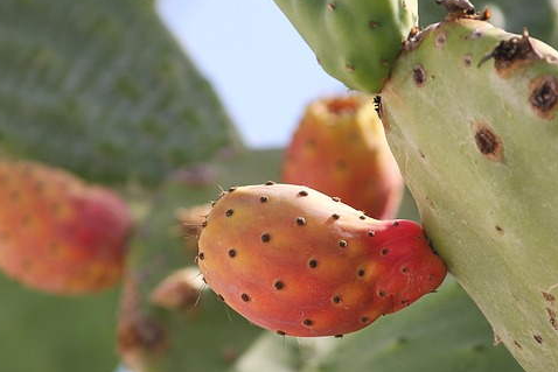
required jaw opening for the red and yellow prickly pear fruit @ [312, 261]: 45 millimeters
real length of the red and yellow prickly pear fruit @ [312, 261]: 78 millimeters
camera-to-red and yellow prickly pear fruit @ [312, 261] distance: 556 millimeters
